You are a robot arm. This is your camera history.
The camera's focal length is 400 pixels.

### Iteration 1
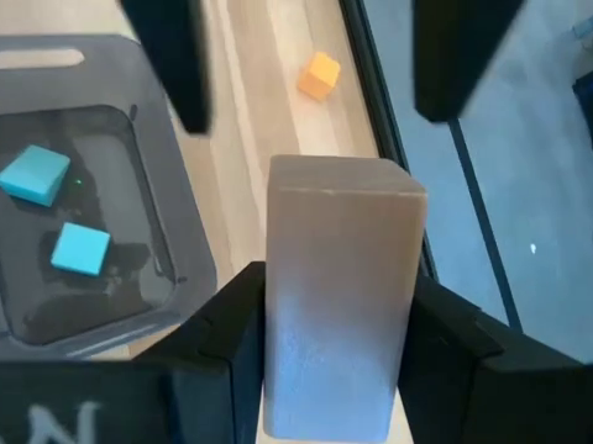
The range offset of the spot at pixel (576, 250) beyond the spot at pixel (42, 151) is 184cm.
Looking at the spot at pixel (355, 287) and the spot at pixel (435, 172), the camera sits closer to the spot at pixel (355, 287).
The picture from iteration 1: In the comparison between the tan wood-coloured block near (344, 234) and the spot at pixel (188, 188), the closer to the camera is the tan wood-coloured block near (344, 234).
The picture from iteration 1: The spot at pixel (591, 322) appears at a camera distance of 206cm.

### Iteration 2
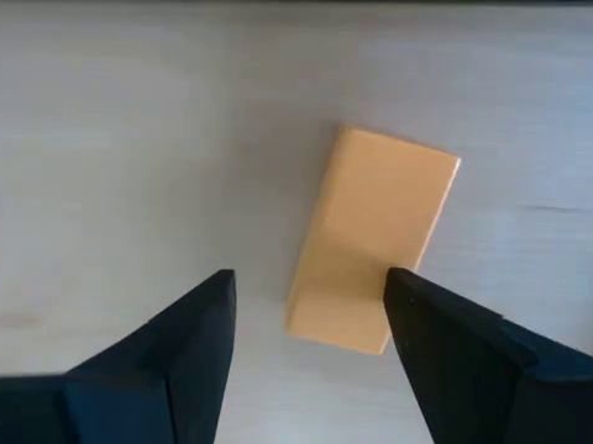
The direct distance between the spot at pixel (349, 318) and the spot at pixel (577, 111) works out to 8cm.
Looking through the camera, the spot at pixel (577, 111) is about 10cm away.
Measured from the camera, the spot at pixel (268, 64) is 10cm away.
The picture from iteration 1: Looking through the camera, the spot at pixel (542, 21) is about 244cm away.
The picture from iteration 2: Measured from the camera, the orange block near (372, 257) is 10cm away.
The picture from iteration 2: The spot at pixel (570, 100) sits 10cm from the camera.
